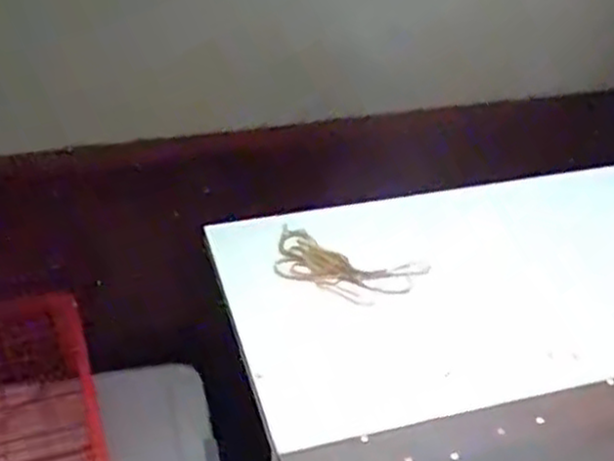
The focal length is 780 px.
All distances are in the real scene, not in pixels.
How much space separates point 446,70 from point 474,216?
1.423ft

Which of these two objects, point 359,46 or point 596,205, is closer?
point 596,205

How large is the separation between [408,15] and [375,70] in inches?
3.89

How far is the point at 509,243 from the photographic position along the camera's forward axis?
87.7cm

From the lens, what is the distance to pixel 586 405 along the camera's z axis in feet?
1.836

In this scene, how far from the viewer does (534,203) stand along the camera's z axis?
0.862 m

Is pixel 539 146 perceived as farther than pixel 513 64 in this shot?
No

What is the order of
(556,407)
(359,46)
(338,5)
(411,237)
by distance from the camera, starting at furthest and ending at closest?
1. (359,46)
2. (338,5)
3. (411,237)
4. (556,407)

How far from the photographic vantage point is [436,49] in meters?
1.166

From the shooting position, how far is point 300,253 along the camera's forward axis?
715mm

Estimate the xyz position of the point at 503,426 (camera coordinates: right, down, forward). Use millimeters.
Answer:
(140, 140, 542)

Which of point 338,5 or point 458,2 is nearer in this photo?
point 338,5

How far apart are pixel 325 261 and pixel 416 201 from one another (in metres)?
0.166

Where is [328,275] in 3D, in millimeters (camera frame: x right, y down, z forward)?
(20, 40, 681)

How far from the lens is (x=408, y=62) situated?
1.163 meters

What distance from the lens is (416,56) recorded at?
3.806ft

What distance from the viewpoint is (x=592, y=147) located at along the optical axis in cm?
103.4

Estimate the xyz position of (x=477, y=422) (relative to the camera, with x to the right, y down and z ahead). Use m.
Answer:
(0.123, 0.138, 0.547)

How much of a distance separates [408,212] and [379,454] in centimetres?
34.7

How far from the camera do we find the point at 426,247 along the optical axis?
2.771ft

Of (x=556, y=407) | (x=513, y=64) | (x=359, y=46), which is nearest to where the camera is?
(x=556, y=407)

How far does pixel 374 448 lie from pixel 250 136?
1.696 feet

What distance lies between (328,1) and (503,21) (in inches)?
12.45
